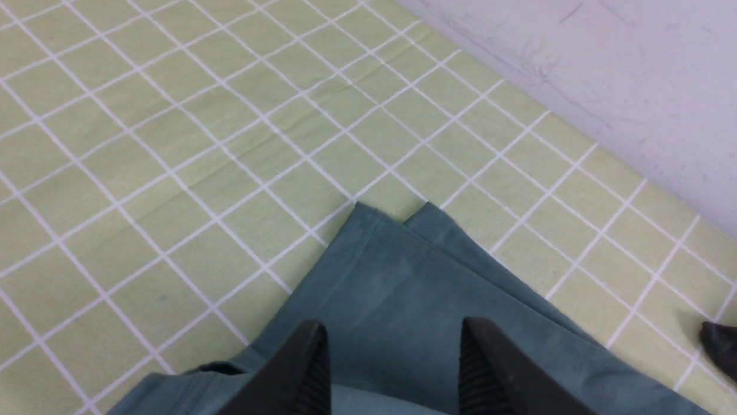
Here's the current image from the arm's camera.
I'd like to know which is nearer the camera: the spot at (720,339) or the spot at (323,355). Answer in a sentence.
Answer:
Between the spot at (720,339) and the spot at (323,355), the one more in the foreground is the spot at (323,355).
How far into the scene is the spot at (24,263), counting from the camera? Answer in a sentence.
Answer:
From where the picture was taken, the spot at (24,263) is about 320 millimeters away.
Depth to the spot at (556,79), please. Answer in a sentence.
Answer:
Looking through the camera, the spot at (556,79) is about 414 millimeters away.
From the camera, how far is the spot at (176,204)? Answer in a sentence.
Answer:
The camera sees the spot at (176,204) at a depth of 349 millimeters.
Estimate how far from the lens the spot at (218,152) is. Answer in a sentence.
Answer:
The z-distance from the camera to the spot at (218,152) is 374 millimeters.
